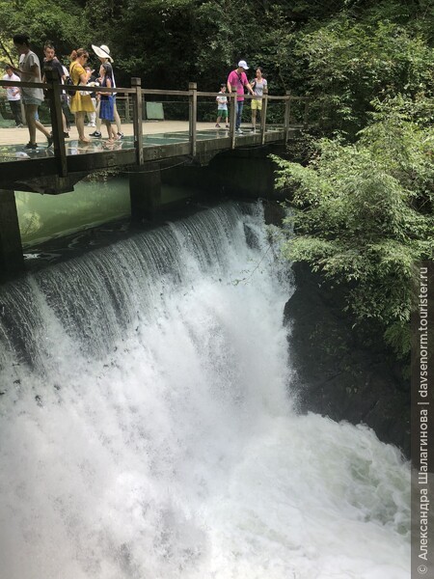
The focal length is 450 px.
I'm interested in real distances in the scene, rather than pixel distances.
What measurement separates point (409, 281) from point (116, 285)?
15.8ft

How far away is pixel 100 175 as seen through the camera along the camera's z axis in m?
15.2

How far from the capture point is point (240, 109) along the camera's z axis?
10570 mm

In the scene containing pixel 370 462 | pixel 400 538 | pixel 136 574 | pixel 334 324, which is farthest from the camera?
pixel 334 324

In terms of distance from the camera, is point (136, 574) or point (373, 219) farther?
point (373, 219)

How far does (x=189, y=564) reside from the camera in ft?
19.0

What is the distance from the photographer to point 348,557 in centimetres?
616

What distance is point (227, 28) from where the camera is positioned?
51.3 ft

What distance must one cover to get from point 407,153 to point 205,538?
6604 mm

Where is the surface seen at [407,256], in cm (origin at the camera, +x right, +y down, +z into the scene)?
(277, -48, 652)

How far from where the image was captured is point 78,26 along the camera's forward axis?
19500mm

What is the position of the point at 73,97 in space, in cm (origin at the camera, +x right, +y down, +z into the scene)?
(-210, -280, 657)

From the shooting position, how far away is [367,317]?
912 cm

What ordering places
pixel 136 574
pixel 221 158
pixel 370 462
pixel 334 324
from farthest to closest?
pixel 221 158 → pixel 334 324 → pixel 370 462 → pixel 136 574

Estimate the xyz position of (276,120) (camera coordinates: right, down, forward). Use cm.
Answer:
(168, -479, 1270)

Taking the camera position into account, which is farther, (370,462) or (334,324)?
(334,324)

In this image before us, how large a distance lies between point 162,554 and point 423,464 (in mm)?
5070

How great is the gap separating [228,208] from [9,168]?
7.24 metres

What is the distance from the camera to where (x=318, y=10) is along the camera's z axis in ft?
53.1

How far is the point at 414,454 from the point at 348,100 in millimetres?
8549

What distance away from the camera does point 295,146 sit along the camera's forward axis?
12781mm

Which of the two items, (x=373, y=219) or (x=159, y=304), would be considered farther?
(x=159, y=304)

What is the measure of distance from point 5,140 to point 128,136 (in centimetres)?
191
